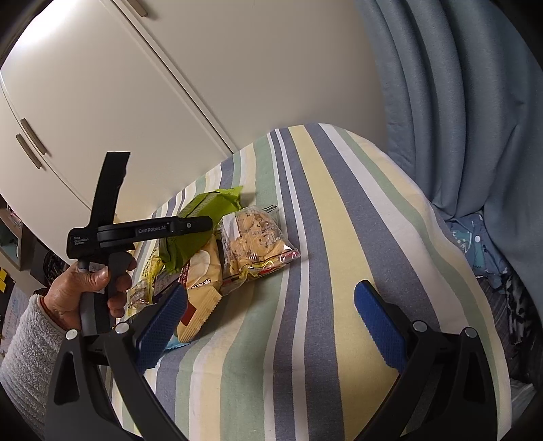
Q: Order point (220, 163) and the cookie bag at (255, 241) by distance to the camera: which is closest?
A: the cookie bag at (255, 241)
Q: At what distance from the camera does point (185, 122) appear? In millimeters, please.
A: 365 mm
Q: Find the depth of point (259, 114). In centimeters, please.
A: 37.8 cm
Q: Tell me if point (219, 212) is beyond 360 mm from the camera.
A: no
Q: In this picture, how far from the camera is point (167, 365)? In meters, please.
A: 0.145 m
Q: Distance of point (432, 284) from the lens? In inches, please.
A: 3.9 in
